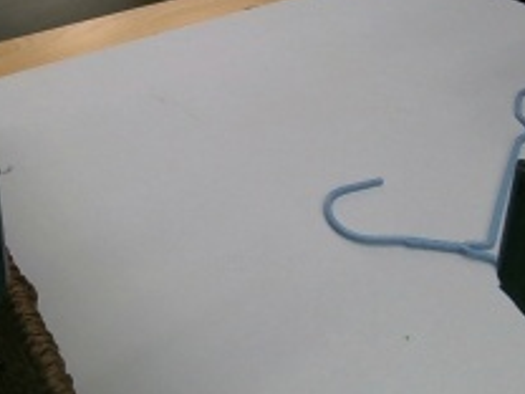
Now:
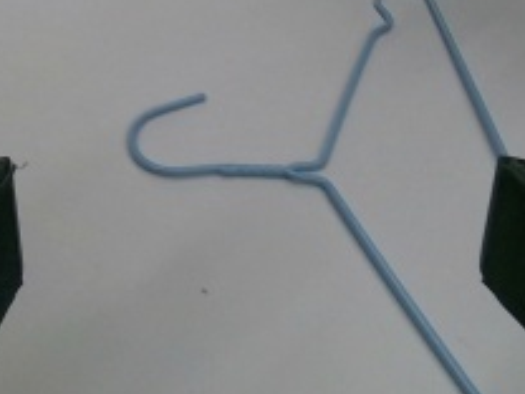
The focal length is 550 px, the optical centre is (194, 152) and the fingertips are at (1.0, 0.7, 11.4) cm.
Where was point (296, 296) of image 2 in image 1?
[485, 351]
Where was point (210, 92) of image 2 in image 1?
[386, 177]
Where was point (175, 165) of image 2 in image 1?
[367, 233]
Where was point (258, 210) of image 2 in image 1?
[442, 277]
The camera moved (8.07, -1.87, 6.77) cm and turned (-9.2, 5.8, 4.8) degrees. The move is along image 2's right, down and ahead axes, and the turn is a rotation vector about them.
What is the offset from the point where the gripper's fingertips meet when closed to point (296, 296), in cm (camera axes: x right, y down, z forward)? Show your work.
In image 1: (485, 351)
Lens distortion: small
Corrected for the turn = (485, 351) rotated by (9.2, -5.8, -4.8) degrees = (418, 229)
Parallax in x = 418 − 296 = 122 px
Pixels from centre = 418 − 194 = 224 px
Depth = (focal length × move right − pixels from centre × move ahead) / parallax = (550 × 8.07 − 224 × 6.77) / 122 = (4438.5 − 1516.48) / 122 = 2922.02 / 122 = 24.0 cm
Right of the camera = (x − centre x) × depth / focal length = (296 − 194) × 24.0 / 550 = 4.5 cm
Down from the camera = (y − centre y) × depth / focal length = (296 − 152) × 24.0 / 550 = 6.3 cm
Offset = (right, down, depth) − fingertips = (4.5, 6.3, 24.0) − (1.0, 0.7, 11.4) = (3.5, 5.6, 12.6) cm
Between the fingers? no
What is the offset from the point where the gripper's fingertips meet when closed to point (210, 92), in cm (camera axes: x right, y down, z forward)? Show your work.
In image 1: (386, 177)
Lens distortion: small
Corrected for the turn = (386, 177) rotated by (9.2, -5.8, -4.8) degrees = (324, 75)
Parallax in x = 324 − 210 = 114 px
Pixels from centre = 324 − 194 = 130 px
Depth = (focal length × move right − pixels from centre × move ahead) / parallax = (550 × 8.07 − 130 × 6.77) / 114 = (4438.5 − 880.1) / 114 = 3558.4 / 114 = 31.2 cm
Right of the camera = (x − centre x) × depth / focal length = (210 − 194) × 31.2 / 550 = 0.9 cm
Down from the camera = (y − centre y) × depth / focal length = (92 − 152) × 31.2 / 550 = -3.4 cm
Offset = (right, down, depth) − fingertips = (0.9, -3.4, 31.2) − (1.0, 0.7, 11.4) = (-0.1, -4.1, 19.8) cm
Between the fingers? no
